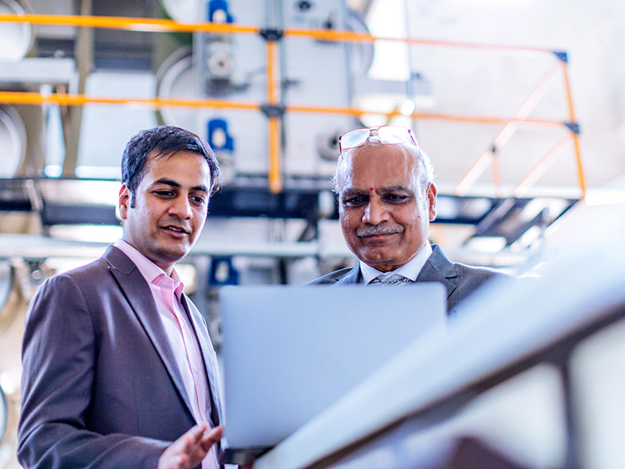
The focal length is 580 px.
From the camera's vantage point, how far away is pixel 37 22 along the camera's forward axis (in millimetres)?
3701

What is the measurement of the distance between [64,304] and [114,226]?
2360mm

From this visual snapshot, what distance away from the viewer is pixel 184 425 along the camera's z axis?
1352mm

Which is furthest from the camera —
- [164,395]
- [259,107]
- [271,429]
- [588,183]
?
[588,183]

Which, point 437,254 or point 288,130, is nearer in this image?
point 437,254

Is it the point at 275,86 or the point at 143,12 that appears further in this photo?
the point at 143,12

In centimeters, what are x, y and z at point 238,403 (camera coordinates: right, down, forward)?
(-12, 28, 96)

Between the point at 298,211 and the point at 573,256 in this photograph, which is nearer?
the point at 573,256

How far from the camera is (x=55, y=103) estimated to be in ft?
11.3

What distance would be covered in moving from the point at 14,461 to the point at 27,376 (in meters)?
3.22

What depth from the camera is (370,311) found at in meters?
1.02

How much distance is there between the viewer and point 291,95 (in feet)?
13.8

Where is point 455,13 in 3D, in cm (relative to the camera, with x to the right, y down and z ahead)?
(190, -295, 769)

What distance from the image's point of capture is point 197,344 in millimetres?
1596

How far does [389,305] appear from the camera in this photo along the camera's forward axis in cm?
104

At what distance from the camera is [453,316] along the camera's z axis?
1512 millimetres

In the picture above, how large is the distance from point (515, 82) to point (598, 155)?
1.43 meters

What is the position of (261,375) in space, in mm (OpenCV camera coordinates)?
(-84, 235, 962)

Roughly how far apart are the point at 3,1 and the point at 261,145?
2.39 metres

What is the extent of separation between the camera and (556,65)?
15.3 feet

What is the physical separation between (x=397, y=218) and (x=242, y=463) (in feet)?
3.22

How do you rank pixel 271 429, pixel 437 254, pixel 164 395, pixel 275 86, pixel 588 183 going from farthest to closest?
pixel 588 183, pixel 275 86, pixel 437 254, pixel 164 395, pixel 271 429

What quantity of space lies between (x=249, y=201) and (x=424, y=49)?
15.6ft
